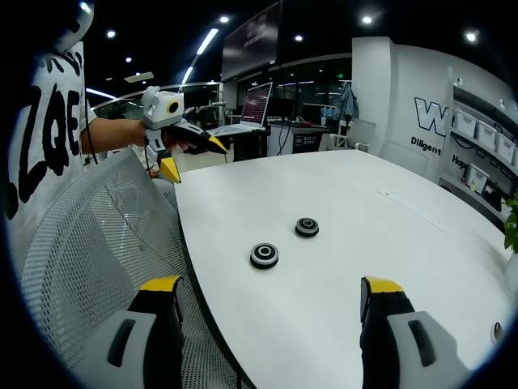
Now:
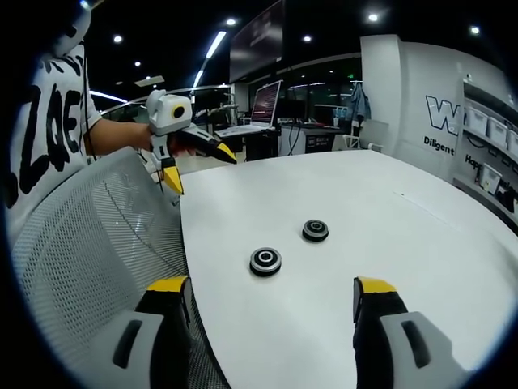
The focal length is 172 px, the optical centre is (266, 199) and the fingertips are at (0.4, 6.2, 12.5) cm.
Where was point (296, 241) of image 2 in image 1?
[290, 237]
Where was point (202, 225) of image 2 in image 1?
[200, 223]
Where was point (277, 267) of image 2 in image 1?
[275, 261]
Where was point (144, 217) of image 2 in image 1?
[143, 217]
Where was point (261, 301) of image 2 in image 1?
[262, 292]
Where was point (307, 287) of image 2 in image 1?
[303, 278]
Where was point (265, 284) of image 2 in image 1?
[265, 276]
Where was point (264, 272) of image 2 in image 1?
[264, 265]
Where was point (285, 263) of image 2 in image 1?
[281, 257]
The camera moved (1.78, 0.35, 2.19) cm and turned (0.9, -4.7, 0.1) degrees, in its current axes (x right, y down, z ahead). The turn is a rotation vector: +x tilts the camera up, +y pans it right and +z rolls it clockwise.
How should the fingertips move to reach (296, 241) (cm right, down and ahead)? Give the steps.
In image 1: (290, 237)
Lens distortion: small
With the camera's turn undone = (290, 237) rotated by (-0.9, 4.7, -0.1) degrees = (305, 240)
Shift in x = 305 - 296 = 9 px, too small to triangulate
Estimated depth ~ 27.3 cm
Right of the camera ~ 4.9 cm
Down from the camera ~ 7.0 cm
From the fingertips = (right, down, depth) - fingertips = (4.9, 7.0, 27.3) - (0.4, 6.2, 12.5) = (4.5, 0.8, 14.8) cm
Between the fingers? no
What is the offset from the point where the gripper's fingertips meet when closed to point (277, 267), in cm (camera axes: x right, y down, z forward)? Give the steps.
In image 1: (275, 261)
Lens distortion: small
With the camera's turn undone = (275, 261) rotated by (-0.9, 4.7, -0.1) degrees = (289, 265)
Shift in x = 289 - 277 = 12 px
Pixels from centre = 289 - 266 = 23 px
Depth = (focal length * move right - pixels from centre * move ahead) / shift = (172 * 1.78 - 23 * 2.19) / 12 = (306.16 - 50.37) / 12 = 255.79 / 12 = 21.3 cm
Right of the camera ~ 1.4 cm
Down from the camera ~ 9.0 cm
From the fingertips = (right, down, depth) - fingertips = (1.4, 9.0, 21.3) - (0.4, 6.2, 12.5) = (1.0, 2.8, 8.8) cm
Between the fingers? no
